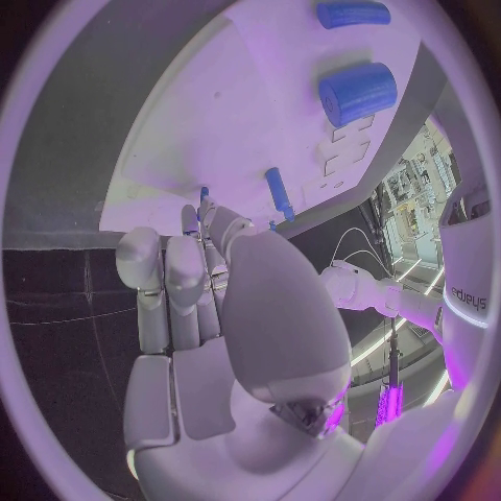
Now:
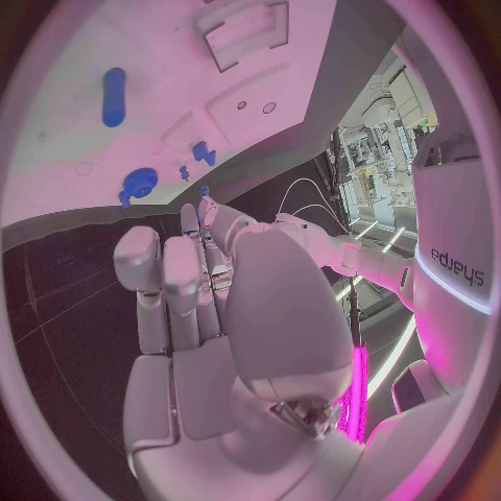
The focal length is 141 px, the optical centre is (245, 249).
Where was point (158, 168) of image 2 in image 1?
[253, 219]
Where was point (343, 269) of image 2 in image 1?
[387, 310]
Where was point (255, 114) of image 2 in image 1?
[328, 189]
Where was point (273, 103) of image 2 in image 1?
[342, 182]
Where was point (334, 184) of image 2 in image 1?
[378, 228]
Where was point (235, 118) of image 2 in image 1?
[316, 192]
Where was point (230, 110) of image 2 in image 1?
[315, 188]
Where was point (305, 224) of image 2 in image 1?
[356, 270]
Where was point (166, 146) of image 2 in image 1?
[267, 207]
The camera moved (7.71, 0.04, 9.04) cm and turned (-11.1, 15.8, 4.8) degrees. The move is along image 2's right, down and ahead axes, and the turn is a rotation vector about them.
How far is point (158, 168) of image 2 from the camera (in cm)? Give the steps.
Match in image 1: (253, 219)
Lens distortion: too large to triangulate
Depth ≈ 20.0 cm
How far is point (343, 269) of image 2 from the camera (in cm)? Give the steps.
Match in image 1: (387, 310)
Lens distortion: too large to triangulate
Depth ≈ 40.3 cm
